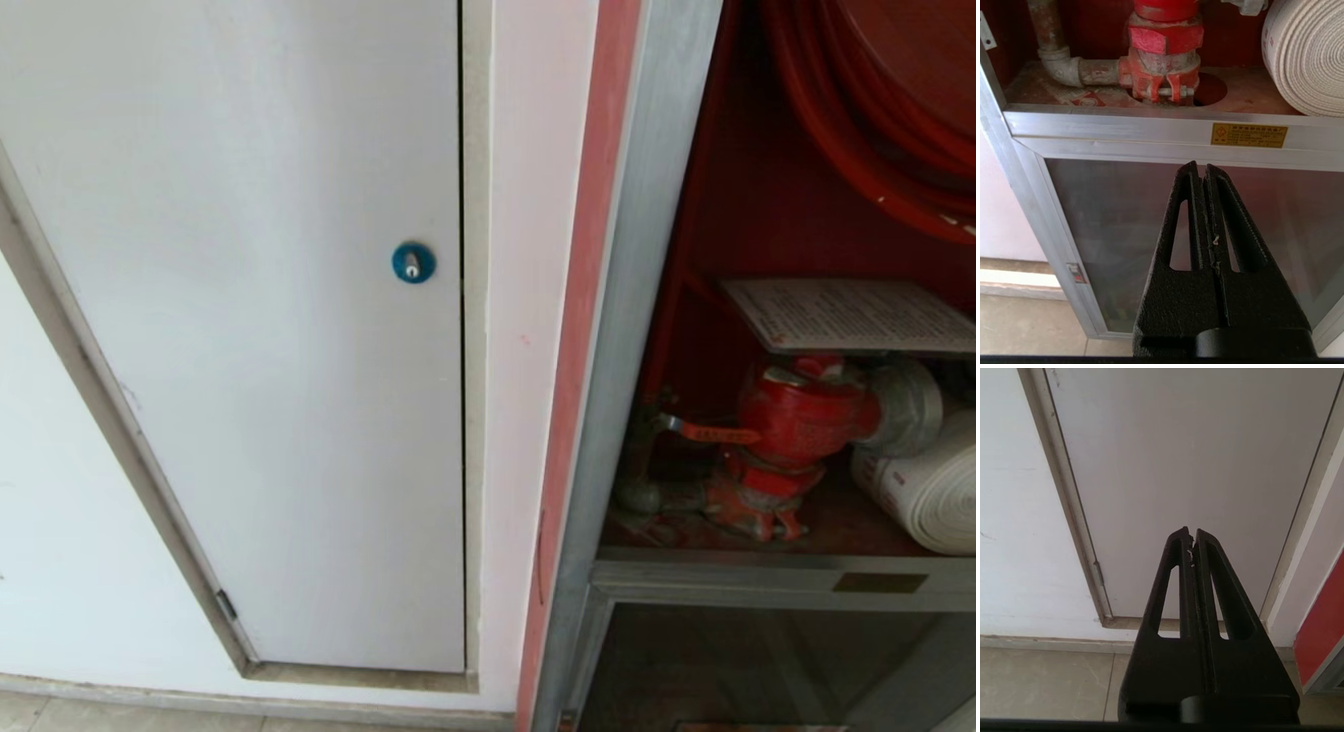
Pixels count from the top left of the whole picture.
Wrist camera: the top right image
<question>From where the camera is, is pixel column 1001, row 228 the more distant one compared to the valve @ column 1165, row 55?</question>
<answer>Yes</answer>
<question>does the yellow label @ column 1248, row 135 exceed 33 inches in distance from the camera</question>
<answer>No</answer>
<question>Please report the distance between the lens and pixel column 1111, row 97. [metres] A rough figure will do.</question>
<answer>0.46 metres.</answer>
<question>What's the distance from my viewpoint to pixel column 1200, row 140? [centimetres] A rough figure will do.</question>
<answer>Estimated at 42 centimetres.</answer>
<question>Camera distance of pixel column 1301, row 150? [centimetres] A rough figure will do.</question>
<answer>Depth: 42 centimetres.</answer>
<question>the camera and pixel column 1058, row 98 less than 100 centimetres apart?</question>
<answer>Yes</answer>
